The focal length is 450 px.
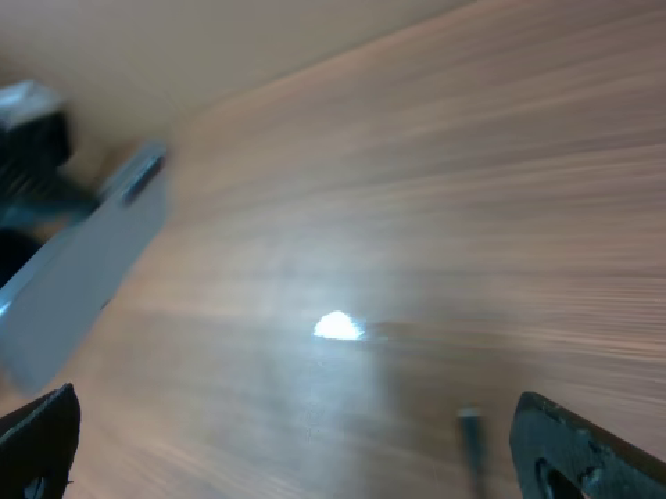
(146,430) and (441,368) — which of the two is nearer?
(441,368)

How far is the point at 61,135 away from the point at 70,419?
24.4 centimetres

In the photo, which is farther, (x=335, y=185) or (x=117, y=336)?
(x=117, y=336)

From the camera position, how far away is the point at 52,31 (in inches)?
26.75

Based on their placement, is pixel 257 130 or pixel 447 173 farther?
pixel 257 130

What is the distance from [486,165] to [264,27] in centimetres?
37.9

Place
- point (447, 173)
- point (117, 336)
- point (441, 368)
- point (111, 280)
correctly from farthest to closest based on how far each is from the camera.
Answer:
1. point (117, 336)
2. point (447, 173)
3. point (441, 368)
4. point (111, 280)

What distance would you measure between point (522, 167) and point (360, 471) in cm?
26.3

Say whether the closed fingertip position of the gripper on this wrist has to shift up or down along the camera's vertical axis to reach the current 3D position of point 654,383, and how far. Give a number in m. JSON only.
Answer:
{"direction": "down", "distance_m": 0.038}

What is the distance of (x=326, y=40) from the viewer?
1.957 ft

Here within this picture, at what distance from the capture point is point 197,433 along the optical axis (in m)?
0.42

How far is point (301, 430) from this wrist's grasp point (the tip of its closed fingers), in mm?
291

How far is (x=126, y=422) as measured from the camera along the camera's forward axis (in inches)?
19.17

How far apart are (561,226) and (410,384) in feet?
0.51

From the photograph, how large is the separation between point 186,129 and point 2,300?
658mm

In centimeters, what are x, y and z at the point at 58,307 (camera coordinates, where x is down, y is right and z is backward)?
(2.6, -12.5, -19.5)

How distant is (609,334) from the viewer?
0.28 metres

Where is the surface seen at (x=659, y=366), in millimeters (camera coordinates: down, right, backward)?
(64, 179, -261)

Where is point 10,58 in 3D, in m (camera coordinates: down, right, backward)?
(-0.348, -0.588, -0.766)

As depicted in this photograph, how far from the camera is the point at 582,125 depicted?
0.36 meters

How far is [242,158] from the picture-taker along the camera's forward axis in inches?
24.36

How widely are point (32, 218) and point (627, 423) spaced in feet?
1.06

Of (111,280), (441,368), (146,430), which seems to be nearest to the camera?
(111,280)

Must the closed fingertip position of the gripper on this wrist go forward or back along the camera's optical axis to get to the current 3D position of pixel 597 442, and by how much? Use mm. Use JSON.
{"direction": "back", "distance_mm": 21}

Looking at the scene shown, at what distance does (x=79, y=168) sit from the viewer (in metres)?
0.94

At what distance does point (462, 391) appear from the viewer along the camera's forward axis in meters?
0.31

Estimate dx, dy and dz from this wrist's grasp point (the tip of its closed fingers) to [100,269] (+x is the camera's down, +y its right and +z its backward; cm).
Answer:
(-2.4, -11.1, -12.6)
